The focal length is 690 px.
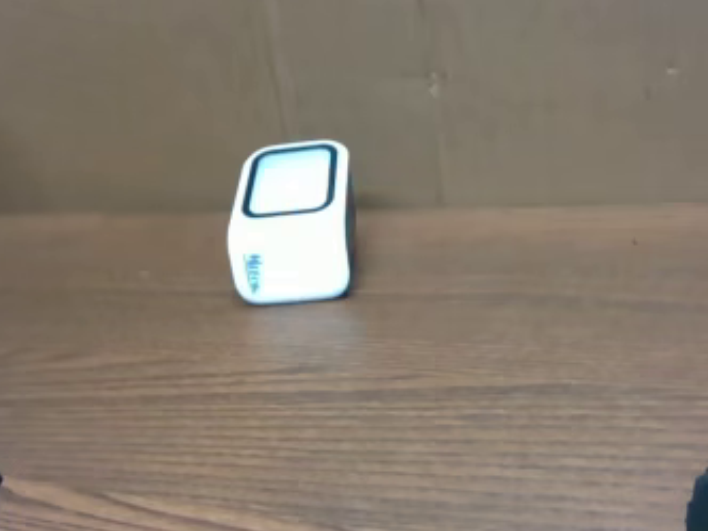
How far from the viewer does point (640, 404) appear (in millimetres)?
372

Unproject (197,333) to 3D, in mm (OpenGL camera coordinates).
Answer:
(-114, -49, -508)

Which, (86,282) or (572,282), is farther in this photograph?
(86,282)

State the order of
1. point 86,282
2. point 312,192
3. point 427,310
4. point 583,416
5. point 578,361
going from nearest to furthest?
1. point 583,416
2. point 578,361
3. point 427,310
4. point 312,192
5. point 86,282

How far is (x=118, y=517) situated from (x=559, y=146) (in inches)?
17.50

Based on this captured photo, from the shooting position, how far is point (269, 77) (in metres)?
0.649

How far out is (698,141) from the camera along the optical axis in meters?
0.554

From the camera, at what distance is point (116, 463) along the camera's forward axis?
1.300 feet

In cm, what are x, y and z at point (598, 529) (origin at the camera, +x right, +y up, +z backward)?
(10.8, -11.6, -30.7)

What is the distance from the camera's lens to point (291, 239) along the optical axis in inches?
19.87

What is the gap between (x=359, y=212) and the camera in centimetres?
66.6

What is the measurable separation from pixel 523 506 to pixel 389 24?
41.8cm

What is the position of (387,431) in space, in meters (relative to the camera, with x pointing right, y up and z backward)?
(0.018, -0.091, -0.385)

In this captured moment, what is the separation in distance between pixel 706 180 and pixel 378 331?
313mm

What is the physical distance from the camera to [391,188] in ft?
2.176

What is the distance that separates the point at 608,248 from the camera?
0.530 metres

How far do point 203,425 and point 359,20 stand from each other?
0.369m

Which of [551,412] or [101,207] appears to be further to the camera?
[101,207]

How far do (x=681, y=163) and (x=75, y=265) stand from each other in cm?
55.0

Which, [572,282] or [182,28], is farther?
[182,28]

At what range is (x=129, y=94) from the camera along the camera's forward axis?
2.337 ft

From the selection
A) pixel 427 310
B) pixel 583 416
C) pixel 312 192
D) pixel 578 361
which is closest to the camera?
pixel 583 416

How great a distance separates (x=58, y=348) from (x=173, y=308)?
89 millimetres
